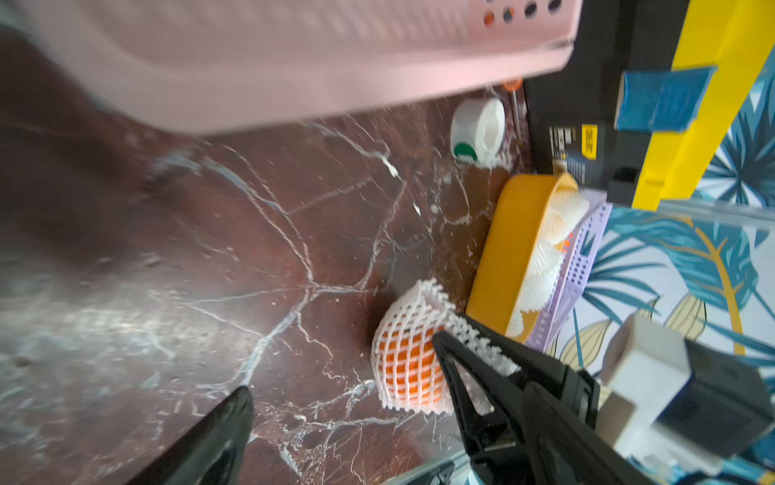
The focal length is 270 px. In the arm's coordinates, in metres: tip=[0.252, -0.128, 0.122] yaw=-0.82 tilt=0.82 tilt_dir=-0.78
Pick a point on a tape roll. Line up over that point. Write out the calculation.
Tape roll: at (477, 130)
Where the gripper would land: (255, 278)
Gap right in the image ≈ 0.194 m
Gap up in the image ≈ 0.068 m
Image right, in the arm's axes = (cos(yaw), sin(yaw)) = (cos(-0.82), sin(-0.82)) = (0.682, -0.731)
Image up, in the arm's axes = (-sin(yaw), cos(yaw)) = (0.731, 0.682)
Move = gap right × image right + gap up × image up = 0.194 × (0.682, -0.731) + 0.068 × (0.731, 0.682) = (0.182, -0.095) m
Target = tip + move = (0.252, -0.128) + (0.182, -0.095) = (0.434, -0.223) m
Distance to move = √(0.182² + (-0.095)²) = 0.205 m
Lined up already (within 0.02 m)? 0.205 ≥ 0.02, so no
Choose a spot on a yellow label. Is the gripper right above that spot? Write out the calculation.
Yellow label: at (587, 128)
Where the gripper would land: (255, 278)
Gap right in the image ≈ 0.366 m
Gap up in the image ≈ 0.063 m
Image right, in the arm's axes = (cos(yaw), sin(yaw)) = (cos(-0.82), sin(-0.82)) = (0.682, -0.731)
Image up, in the arm's axes = (-sin(yaw), cos(yaw)) = (0.731, 0.682)
Move = gap right × image right + gap up × image up = 0.366 × (0.682, -0.731) + 0.063 × (0.731, 0.682) = (0.296, -0.225) m
Target = tip + move = (0.252, -0.128) + (0.296, -0.225) = (0.548, -0.353) m
Distance to move = √(0.296² + (-0.225)²) = 0.372 m
Lined up (within 0.02 m)? 0.372 ≥ 0.02, so no
